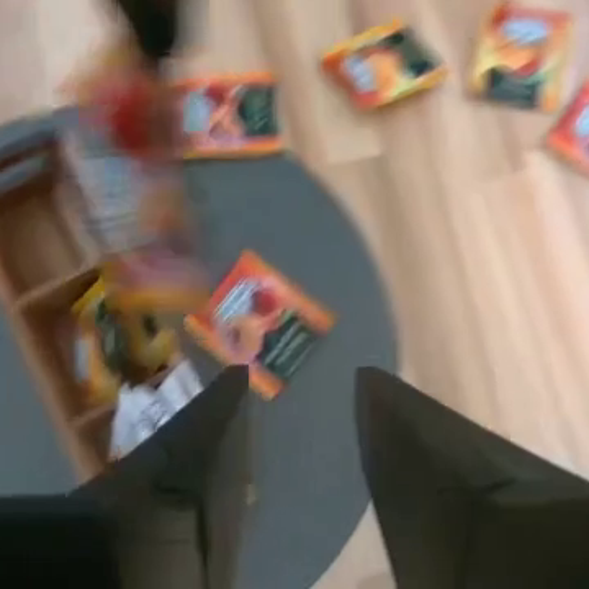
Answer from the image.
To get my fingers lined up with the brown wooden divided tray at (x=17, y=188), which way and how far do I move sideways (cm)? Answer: left by 16
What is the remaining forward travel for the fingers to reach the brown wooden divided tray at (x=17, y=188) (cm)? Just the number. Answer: 24
